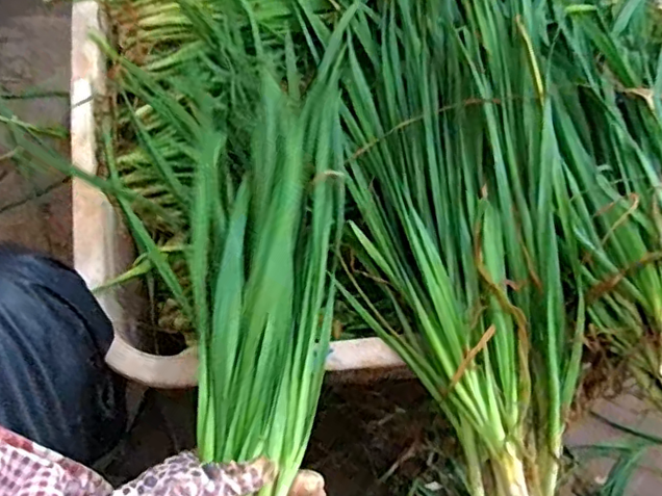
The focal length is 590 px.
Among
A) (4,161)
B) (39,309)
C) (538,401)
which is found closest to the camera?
(39,309)

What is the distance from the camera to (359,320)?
0.516 metres

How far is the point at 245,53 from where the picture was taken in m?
0.591

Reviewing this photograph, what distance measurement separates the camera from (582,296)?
49.6 cm

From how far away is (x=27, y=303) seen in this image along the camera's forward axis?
0.390 m

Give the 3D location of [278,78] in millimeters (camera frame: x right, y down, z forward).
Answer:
(-53, -162, 592)

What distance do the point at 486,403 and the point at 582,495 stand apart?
18.59 inches

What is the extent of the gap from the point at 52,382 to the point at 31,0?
0.865 m

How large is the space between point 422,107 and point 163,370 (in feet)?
1.052

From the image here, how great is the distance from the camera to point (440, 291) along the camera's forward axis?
0.485 metres

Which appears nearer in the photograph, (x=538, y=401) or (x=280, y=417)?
(x=280, y=417)

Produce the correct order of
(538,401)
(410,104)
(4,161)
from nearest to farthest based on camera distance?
(538,401)
(410,104)
(4,161)

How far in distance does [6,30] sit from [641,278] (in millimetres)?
1032

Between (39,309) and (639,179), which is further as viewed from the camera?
(639,179)

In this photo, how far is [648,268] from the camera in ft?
1.557

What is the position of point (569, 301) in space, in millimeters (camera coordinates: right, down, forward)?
(196, 46, 507)

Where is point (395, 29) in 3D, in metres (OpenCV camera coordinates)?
(0.057, -0.201, 0.582)

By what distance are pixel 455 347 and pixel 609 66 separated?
314 millimetres

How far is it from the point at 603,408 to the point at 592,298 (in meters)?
0.434

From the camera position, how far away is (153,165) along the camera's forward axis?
0.599 meters

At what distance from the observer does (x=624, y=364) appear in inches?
19.25

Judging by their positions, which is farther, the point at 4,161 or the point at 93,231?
the point at 4,161

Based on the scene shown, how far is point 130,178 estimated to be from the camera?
0.592 metres
